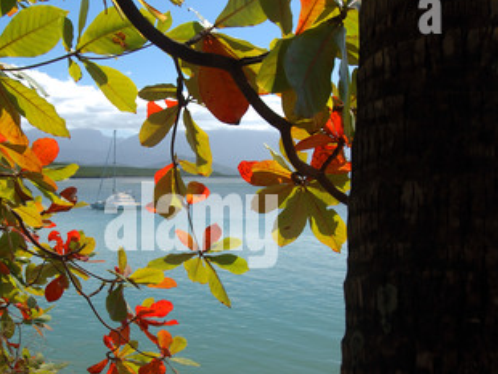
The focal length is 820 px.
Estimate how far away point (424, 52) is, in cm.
160.3
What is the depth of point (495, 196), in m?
1.585
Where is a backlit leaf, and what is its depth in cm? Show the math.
Location: (312, 68)
Endpoints: (304, 116), (320, 24)
Span in the image = √((320 - 304)² + (116 - 24)²) = 93 px
Physical span ≈ 18.7 cm
Distance from the camera = focal length × physical span / span in the image = 820 × 18.7 / 93 = 164.9 cm
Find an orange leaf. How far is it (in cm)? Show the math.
Location: (220, 87)
Endpoints: (206, 37), (232, 122)
Span in the image = √((232 - 206)² + (122 - 37)²) = 89 px
Physical span ≈ 19.3 cm
Distance from the camera = focal length × physical span / span in the image = 820 × 19.3 / 89 = 177.8 cm
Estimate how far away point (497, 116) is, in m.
1.589
